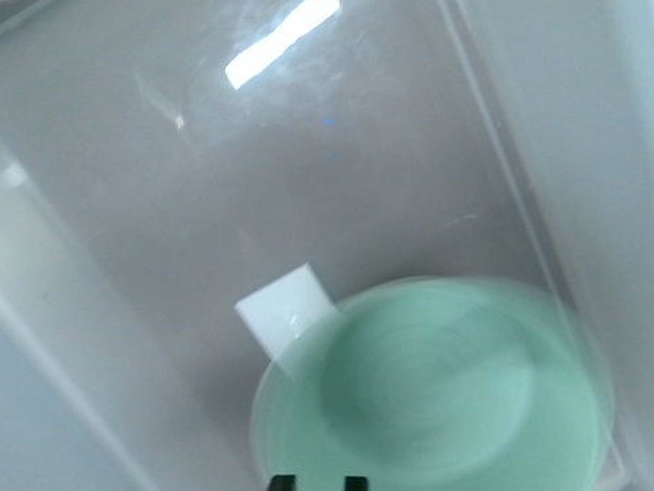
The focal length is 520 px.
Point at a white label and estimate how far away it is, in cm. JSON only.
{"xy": [283, 310], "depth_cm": 21.7}
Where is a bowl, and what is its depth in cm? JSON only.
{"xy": [434, 410], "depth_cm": 23.0}
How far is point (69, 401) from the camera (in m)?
0.229
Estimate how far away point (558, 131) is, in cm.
19.2
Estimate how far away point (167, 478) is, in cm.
24.7
